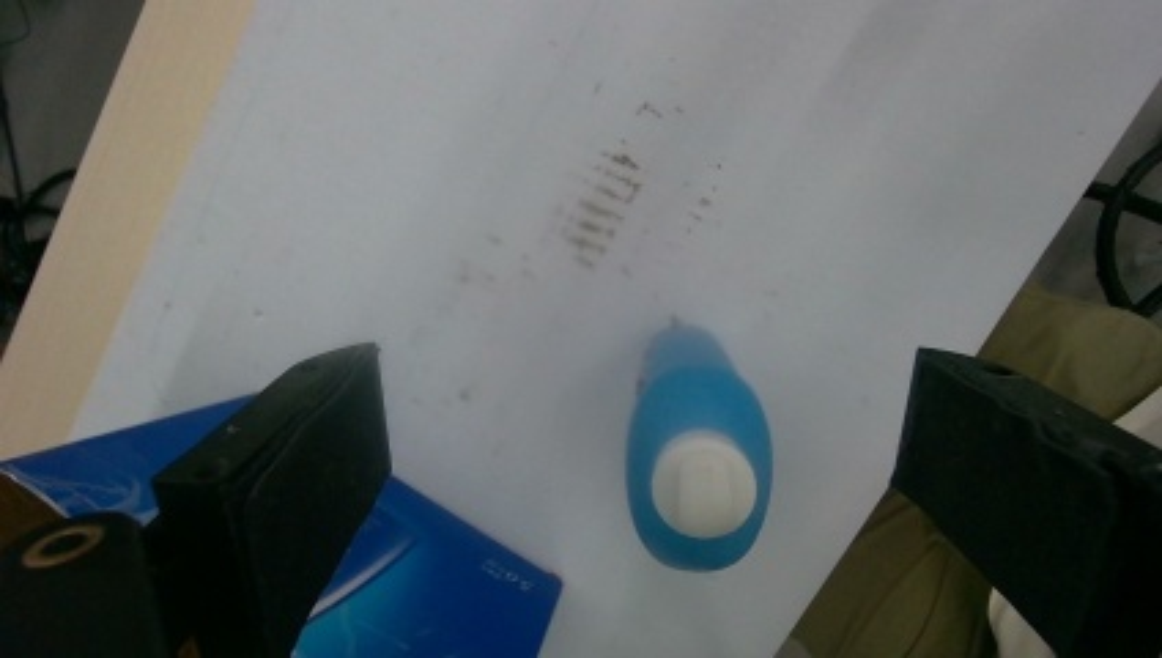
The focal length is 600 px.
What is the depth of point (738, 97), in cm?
35.4
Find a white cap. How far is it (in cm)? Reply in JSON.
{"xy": [702, 472], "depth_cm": 18.0}
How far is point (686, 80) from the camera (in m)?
0.36
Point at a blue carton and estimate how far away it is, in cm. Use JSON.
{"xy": [434, 593], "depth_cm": 31.7}
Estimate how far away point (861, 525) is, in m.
0.37
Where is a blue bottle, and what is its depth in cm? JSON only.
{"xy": [700, 434], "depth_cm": 19.2}
